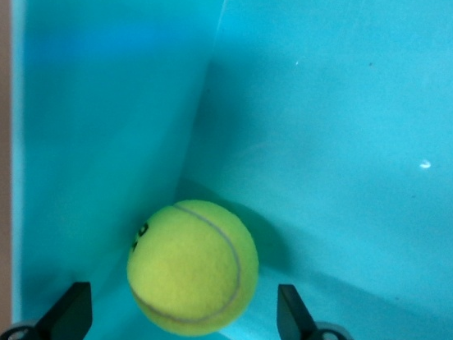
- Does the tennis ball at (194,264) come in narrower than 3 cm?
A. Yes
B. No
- B. No
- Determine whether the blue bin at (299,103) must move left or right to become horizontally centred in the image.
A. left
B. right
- A. left
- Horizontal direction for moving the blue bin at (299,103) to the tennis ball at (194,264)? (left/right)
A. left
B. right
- A. left
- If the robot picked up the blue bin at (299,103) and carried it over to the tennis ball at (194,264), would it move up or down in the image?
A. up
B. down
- B. down
